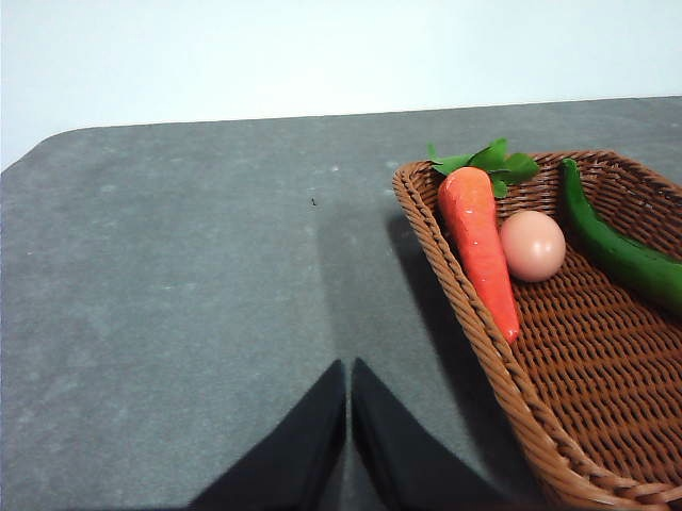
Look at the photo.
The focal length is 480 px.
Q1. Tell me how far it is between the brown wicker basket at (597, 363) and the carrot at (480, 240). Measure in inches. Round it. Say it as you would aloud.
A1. Four inches

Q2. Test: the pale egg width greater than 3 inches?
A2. No

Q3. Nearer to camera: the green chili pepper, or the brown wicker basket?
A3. The brown wicker basket

